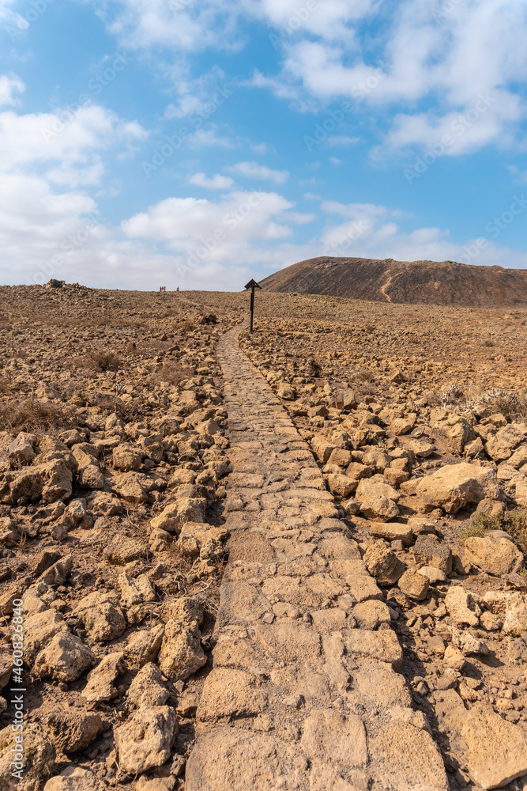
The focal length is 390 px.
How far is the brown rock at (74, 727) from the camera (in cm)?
199.9
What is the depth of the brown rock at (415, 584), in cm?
315.8
